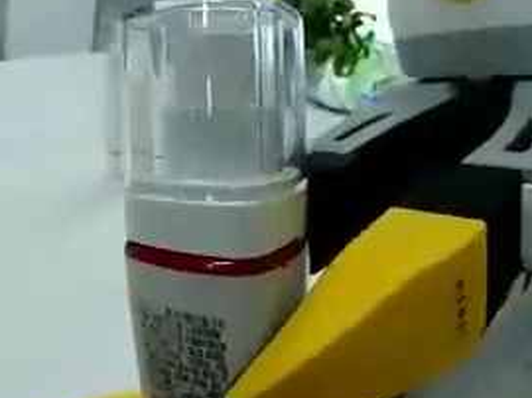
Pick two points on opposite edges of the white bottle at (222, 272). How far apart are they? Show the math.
Actual span ≈ 2.9 cm
Endpoints: (129, 274), (304, 271)
Span in pixels = √((304 − 129)² + (274 − 271)²) = 175 px
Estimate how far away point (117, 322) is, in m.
0.29
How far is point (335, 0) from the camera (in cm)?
100.5
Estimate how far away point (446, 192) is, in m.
0.07
